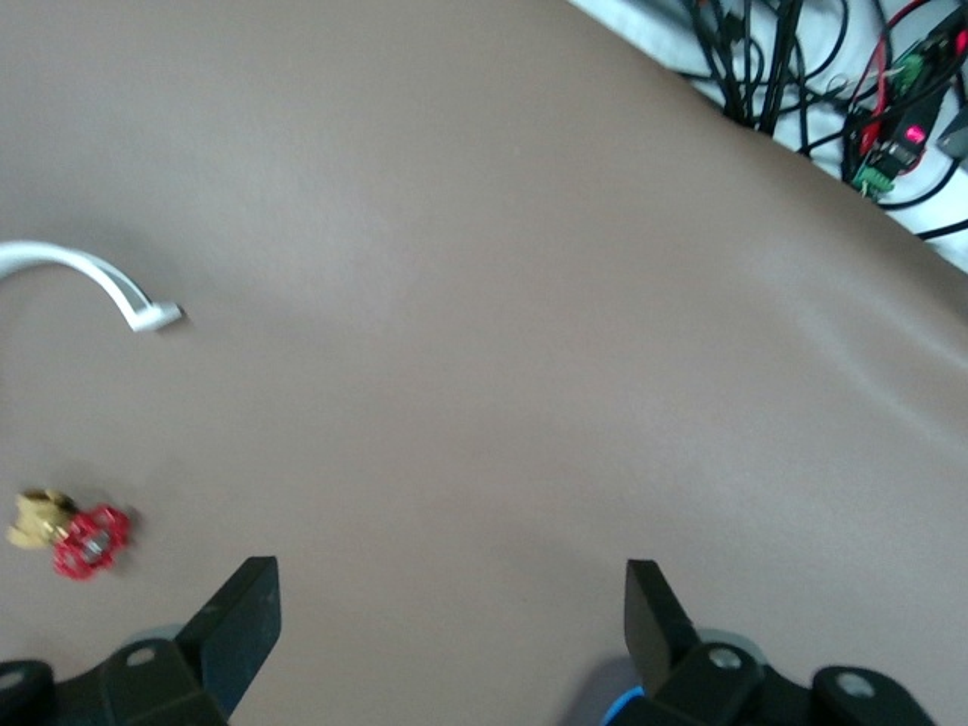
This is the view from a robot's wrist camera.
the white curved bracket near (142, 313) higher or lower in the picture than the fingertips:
higher
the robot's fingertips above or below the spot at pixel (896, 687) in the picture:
above
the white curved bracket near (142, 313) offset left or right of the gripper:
9.1 inches left
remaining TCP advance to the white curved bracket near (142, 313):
9.8 inches
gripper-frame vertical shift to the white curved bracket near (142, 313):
3.1 inches up
